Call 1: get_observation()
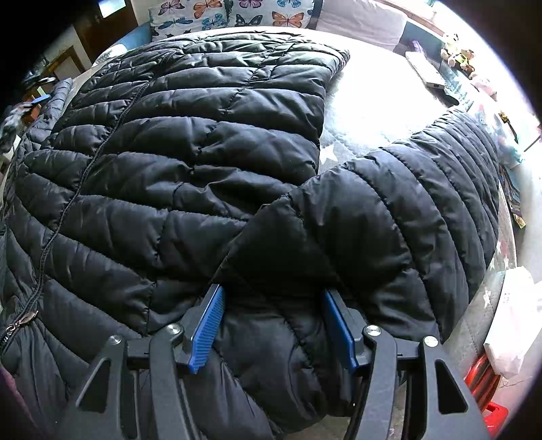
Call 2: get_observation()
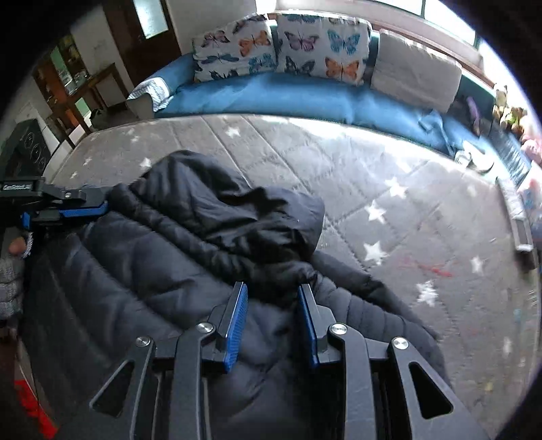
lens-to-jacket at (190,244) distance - 152 mm
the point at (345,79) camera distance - 1132 mm
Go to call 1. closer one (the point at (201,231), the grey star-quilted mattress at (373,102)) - the point at (201,231)
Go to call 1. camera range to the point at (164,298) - 111 mm
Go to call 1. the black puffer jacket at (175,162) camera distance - 134 mm
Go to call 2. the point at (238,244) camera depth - 144 mm
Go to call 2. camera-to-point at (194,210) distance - 164 mm
